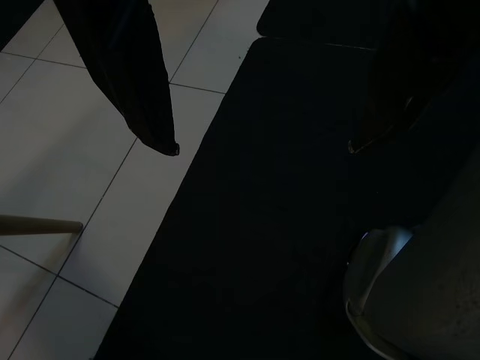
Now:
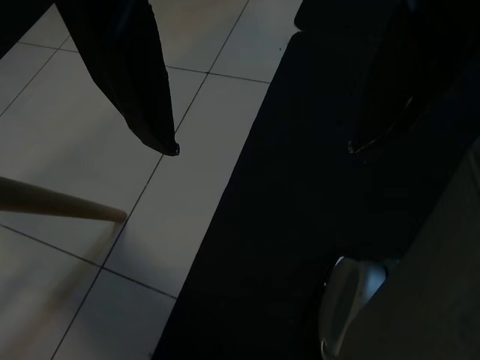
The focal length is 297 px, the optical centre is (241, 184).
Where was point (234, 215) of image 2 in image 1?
[177, 229]
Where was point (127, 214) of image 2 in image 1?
[83, 226]
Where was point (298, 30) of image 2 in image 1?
[259, 36]
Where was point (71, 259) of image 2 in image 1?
[31, 267]
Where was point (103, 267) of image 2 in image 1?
[58, 275]
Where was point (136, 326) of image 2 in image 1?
[81, 333]
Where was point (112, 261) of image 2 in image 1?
[67, 270]
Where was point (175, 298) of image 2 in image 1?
[117, 307]
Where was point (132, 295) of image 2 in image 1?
[80, 303]
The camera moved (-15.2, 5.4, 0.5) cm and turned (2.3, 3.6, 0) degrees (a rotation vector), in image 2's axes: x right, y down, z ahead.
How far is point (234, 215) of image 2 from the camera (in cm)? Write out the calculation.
In image 1: (177, 229)
Lens distortion: small
Corrected for the turn = (177, 229) rotated by (-2.3, -3.6, 0) degrees = (157, 242)
Disparity in x = 157 - 234 = -77 px
Pixels from centre = 157 - 241 = -84 px
Depth = (focal length · move right - pixels from centre · move ahead) / disparity = (297 · (-15.2) - (-84) · 0.5) / (-77) = (-4514.4 - (-42)) / (-77) = -4472.4 / (-77) = 58.1 cm
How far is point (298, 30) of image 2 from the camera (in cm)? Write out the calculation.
In image 1: (259, 36)
Lens distortion: small
Corrected for the turn = (259, 36) rotated by (-2.3, -3.6, 0) degrees = (240, 51)
Disparity in x = 240 - 298 = -58 px
Pixels from centre = 240 - 241 = -1 px
Depth = (focal length · move right - pixels from centre · move ahead) / disparity = (297 · (-15.2) - (-1) · 0.5) / (-58) = (-4514.4 - (-0.5)) / (-58) = -4513.9 / (-58) = 77.8 cm
